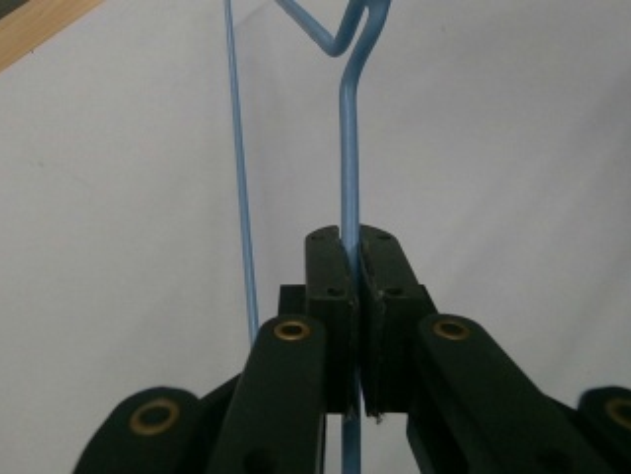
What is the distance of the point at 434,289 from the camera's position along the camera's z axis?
0.647ft

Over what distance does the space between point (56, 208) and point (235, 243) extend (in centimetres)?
10.9

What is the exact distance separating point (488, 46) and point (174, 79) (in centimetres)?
19.7

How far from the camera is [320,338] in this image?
0.068 meters

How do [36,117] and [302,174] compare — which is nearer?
[302,174]

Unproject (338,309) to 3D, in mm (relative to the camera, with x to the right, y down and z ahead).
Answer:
(4, 13, 76)

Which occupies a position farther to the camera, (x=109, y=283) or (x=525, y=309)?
(x=109, y=283)

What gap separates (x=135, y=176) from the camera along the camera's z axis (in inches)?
9.43

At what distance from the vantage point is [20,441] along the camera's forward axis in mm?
180

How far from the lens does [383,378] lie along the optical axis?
0.075 meters

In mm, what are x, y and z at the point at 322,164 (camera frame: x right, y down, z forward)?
(4, -39, 233)

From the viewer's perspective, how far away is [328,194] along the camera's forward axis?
0.224 meters

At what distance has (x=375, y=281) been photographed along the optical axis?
0.266ft

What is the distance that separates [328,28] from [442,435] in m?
0.274

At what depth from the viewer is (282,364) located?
6.2cm

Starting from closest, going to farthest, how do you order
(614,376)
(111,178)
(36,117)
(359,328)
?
(359,328) → (614,376) → (111,178) → (36,117)

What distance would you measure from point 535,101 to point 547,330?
13.0 cm

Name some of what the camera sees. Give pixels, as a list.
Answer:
- thin light-blue wire clothes hanger [348, 147]
